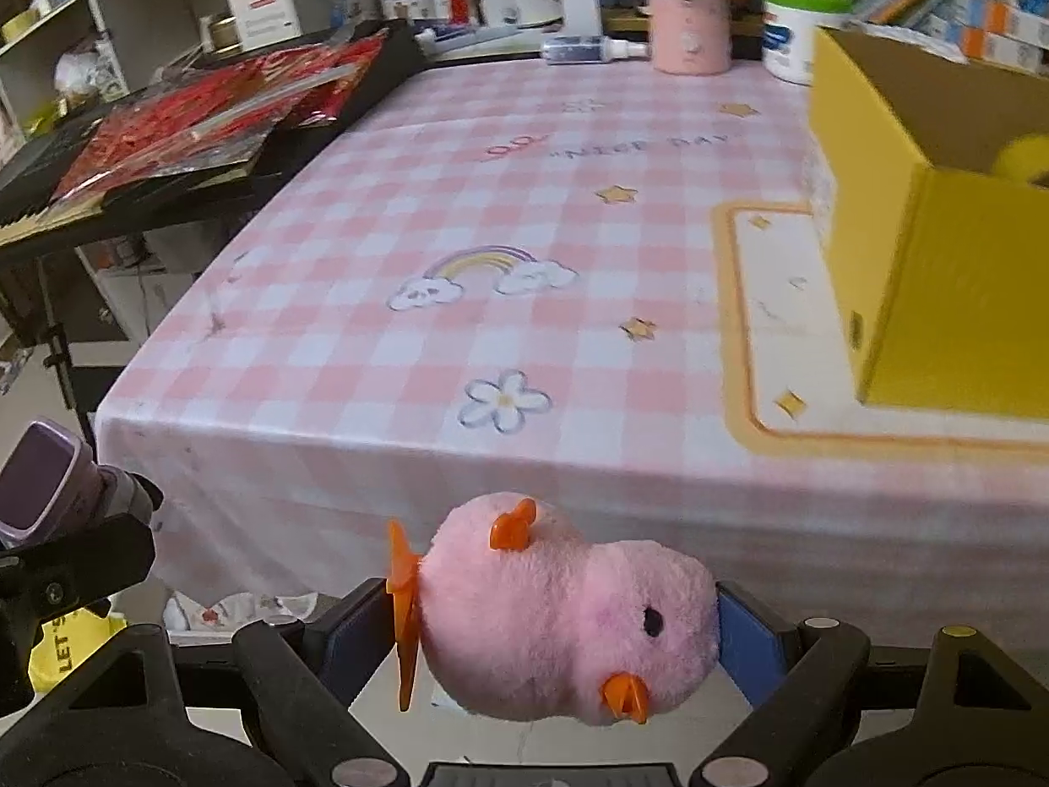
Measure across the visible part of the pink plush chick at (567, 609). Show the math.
Real size ≈ 6.0 cm
Opposite edges: (417, 602), (718, 618)
Size in pixels = sqrt((718 - 417)^2 + (618 - 602)^2) = 301 px
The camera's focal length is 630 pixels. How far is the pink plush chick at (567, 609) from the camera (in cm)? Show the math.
Depth = focal length * real size / size in pixels = 630 * 6.0 / 301 = 12.6 cm
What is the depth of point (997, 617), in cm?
28.0
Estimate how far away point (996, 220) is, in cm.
17.3
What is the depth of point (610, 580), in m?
0.118
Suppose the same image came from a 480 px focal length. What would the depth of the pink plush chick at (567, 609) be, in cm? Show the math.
Depth = focal length * real size / size in pixels = 480 * 6.0 / 301 = 9.6 cm
